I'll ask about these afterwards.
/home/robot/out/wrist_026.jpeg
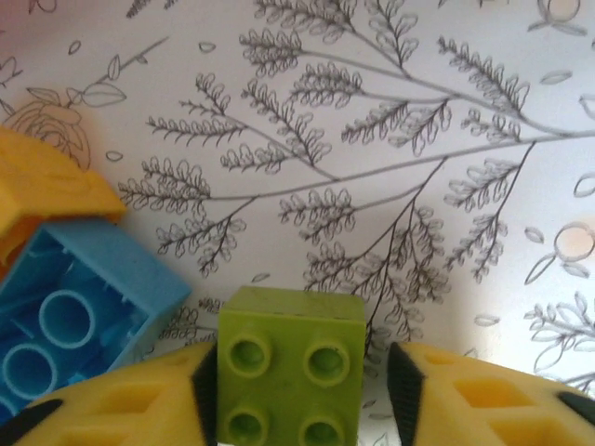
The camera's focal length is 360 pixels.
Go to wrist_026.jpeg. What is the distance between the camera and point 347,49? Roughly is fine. That's 87 millimetres.
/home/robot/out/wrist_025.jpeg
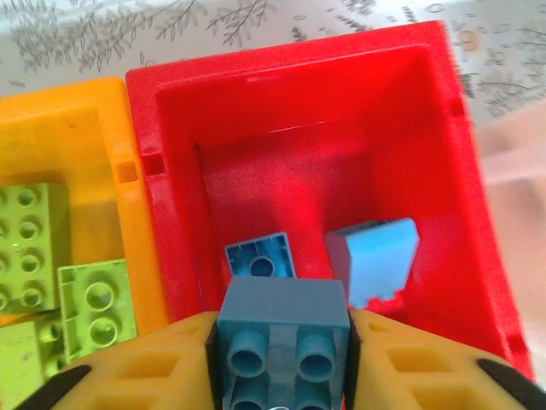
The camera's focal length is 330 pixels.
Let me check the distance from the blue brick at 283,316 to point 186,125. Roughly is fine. That's roughly 97 millimetres.
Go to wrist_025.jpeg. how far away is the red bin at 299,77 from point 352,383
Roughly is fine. approx 103 millimetres
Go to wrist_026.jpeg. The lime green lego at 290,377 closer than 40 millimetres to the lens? No
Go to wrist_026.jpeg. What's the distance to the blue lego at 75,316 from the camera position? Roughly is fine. About 80 millimetres.
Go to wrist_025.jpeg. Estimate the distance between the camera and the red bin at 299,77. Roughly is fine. Estimated at 126 millimetres.
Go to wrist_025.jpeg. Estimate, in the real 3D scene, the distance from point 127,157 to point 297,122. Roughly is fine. Estimated: 97 millimetres.
